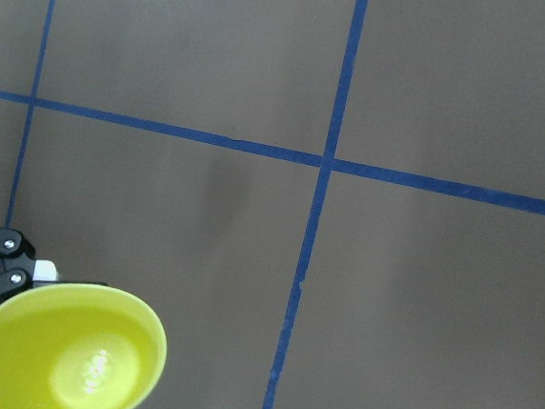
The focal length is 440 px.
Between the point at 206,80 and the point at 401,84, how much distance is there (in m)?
0.186

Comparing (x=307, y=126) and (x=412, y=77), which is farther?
(x=307, y=126)

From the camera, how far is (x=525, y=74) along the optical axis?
295 millimetres

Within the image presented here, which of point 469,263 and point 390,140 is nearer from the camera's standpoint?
point 469,263

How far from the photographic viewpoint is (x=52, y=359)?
9.90 inches

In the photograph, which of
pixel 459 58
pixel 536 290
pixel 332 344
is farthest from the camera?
pixel 332 344

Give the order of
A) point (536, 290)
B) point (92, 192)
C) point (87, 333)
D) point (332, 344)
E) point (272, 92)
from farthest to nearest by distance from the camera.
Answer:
1. point (92, 192)
2. point (272, 92)
3. point (332, 344)
4. point (536, 290)
5. point (87, 333)

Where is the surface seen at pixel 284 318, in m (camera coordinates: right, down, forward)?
(0.010, 0.097, 0.373)

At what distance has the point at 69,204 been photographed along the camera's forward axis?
503 millimetres

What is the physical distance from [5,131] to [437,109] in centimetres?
52.2

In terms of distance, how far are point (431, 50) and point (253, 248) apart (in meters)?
0.215

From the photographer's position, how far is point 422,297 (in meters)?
0.322

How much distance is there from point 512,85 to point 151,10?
0.353 meters

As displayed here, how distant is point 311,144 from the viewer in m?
0.368

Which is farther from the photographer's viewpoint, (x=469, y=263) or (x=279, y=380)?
(x=279, y=380)

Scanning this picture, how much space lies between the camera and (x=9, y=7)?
22.58 inches

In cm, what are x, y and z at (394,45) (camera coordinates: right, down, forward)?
(9.5, -12.3, 33.8)

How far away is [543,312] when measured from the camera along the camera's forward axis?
0.286 meters

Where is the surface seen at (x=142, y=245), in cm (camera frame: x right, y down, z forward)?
(-13.2, 4.2, 45.0)

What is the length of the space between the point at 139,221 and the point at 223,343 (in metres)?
0.151

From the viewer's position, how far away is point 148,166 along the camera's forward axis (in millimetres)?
450

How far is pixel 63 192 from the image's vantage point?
50.8cm

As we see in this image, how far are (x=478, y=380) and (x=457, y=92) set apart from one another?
0.205m
